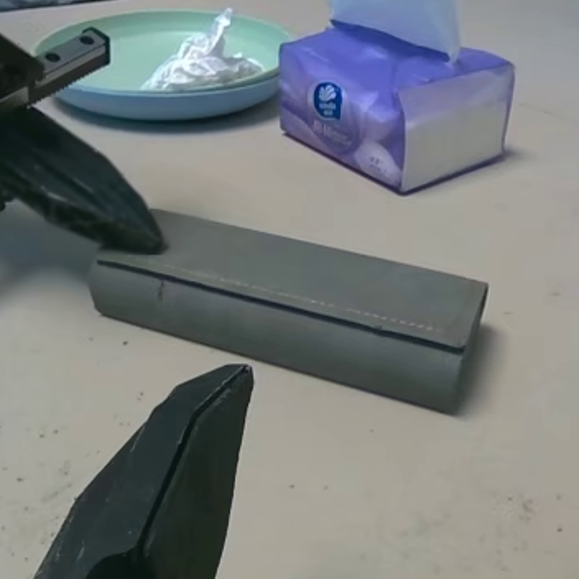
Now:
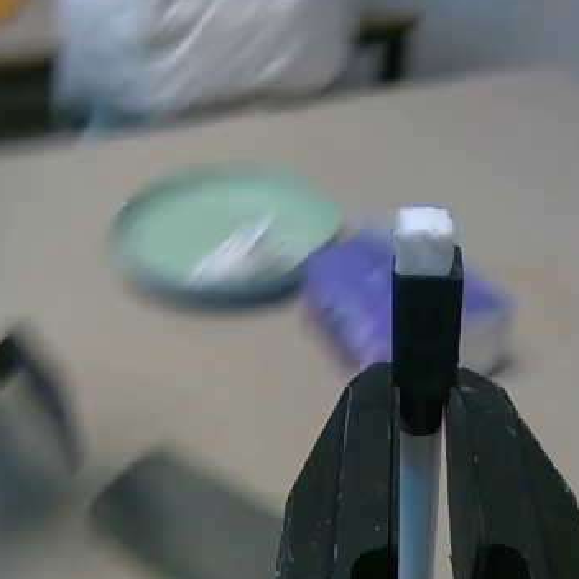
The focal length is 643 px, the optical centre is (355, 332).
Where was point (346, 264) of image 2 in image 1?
[330, 46]
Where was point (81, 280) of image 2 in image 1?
hidden
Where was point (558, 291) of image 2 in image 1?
[533, 107]
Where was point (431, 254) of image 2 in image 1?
moved
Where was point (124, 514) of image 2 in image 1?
[133, 264]
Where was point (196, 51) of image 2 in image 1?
out of view
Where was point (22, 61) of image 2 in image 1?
out of view
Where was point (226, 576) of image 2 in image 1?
[281, 301]
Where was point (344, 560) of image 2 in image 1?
on the gripper
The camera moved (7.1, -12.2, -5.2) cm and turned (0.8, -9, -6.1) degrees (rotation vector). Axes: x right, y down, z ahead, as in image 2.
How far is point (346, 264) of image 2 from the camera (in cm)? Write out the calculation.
Match in image 1: (330, 46)
Lens distortion: small
With the camera's turn undone = (330, 46) rotated by (-0.8, 9, 6.1) degrees = (461, 58)
Parallax in y = 58 - 264 = -206 px
Pixels from centre = 58 - 332 = -274 px
Depth = (focal length * move down - pixels from centre * move ahead) / parallax = (643 * (-12.2) - (-274) * (-5.2)) / (-206) = (-7844.6 - 1424.8) / (-206) = -9269.4 / (-206) = 45.0 cm
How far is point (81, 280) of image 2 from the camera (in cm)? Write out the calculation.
Match in image 1: hidden, so can't triangulate
Depth by eye: about 51.1 cm
